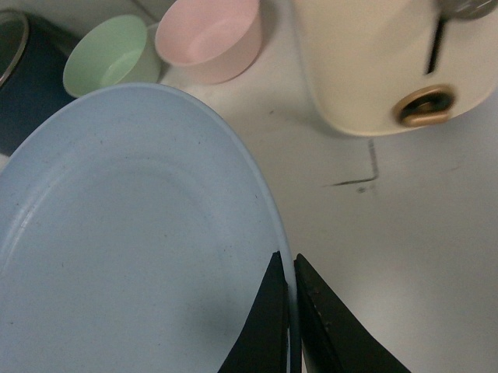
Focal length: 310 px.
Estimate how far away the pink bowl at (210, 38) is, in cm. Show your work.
Physical size ≈ 11.3 cm
Opposite edges: (155, 41), (261, 41)
Apparent size = 261 − 155 = 106 px
Depth = focal length × physical size ÷ apparent size = 310 × 11.3 ÷ 106 = 33.0 cm
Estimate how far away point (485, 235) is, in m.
0.20
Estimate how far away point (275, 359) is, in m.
0.06
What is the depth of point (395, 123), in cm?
21.4
